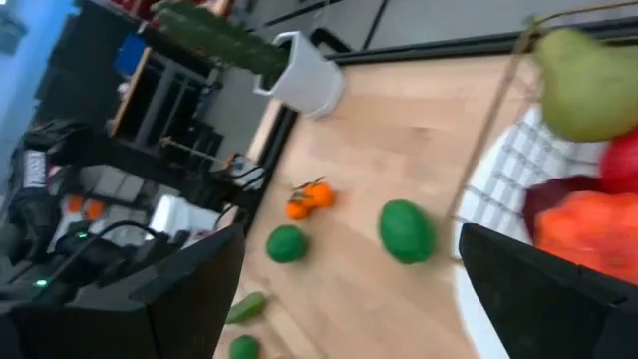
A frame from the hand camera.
<question>sideways + vertical offset from gripper axis to the pear
Use centimeters.</question>
<answer>The move is 18.5cm right and 4.9cm up.</answer>
<question>If the hand keeps moving straight where it points, how far until the fingertips are level with the pear? Use centimeters.</question>
<answer>The pear: 14.9cm.</answer>
